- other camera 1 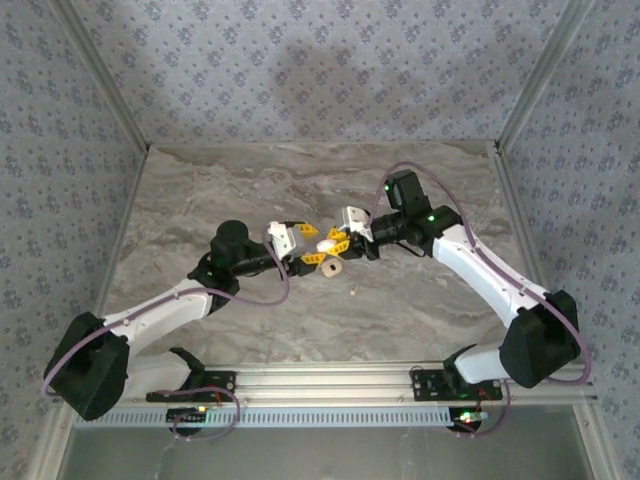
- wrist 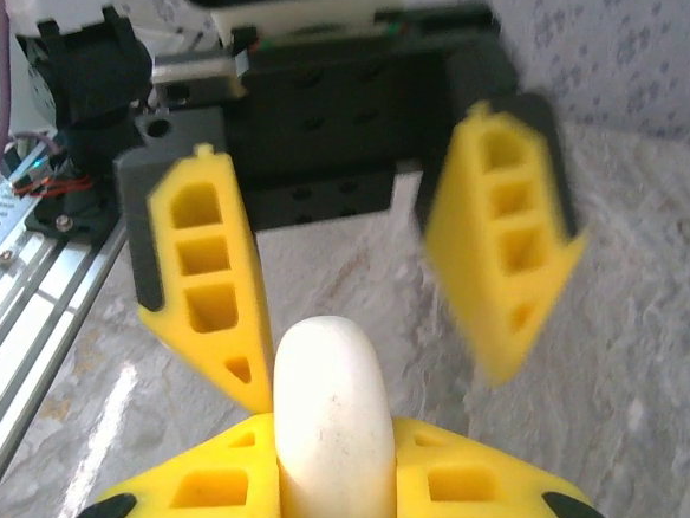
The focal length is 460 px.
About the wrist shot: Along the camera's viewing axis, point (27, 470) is 28.2 cm out.
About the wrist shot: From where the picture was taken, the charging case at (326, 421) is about 7.1 cm away.
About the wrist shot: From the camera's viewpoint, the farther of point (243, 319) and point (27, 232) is point (27, 232).
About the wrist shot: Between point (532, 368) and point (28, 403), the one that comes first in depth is point (28, 403).
